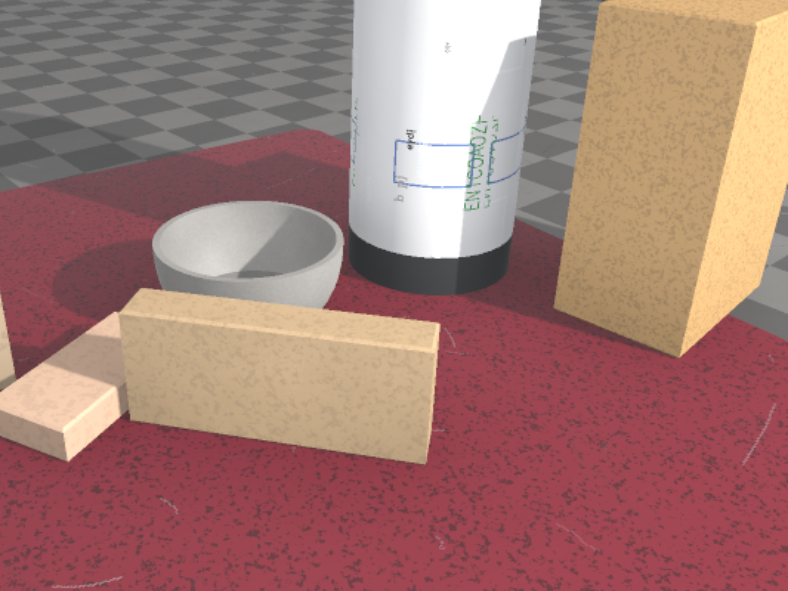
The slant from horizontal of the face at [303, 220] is 87°.
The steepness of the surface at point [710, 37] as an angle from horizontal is 90°.
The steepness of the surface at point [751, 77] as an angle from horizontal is 89°.
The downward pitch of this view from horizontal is 29°.
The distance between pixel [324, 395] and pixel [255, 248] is 10.5 centimeters.
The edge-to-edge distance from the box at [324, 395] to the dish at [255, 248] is 2.3 centimeters.
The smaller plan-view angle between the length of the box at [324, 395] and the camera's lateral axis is 8°.
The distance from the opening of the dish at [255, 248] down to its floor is 2.4 centimeters.
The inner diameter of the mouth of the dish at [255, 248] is 5.9 centimeters.
